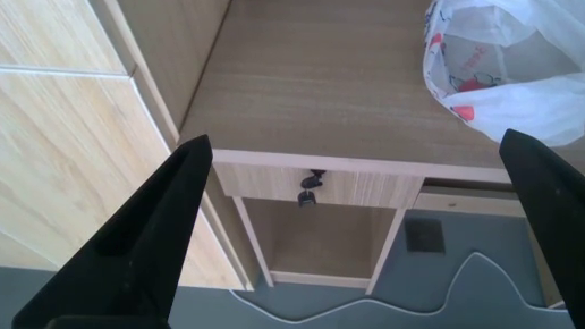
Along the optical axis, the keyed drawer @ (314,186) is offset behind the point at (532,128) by 9.0cm.
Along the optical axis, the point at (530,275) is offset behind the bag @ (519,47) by 48.9cm.
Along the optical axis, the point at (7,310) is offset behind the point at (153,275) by 99.8cm.
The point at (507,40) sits 55.5cm from the camera.
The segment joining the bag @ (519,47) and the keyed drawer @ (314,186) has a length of 38.3cm.
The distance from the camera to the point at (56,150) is 51.9cm.
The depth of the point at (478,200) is 53.8cm.
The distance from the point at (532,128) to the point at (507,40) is 22.0cm.
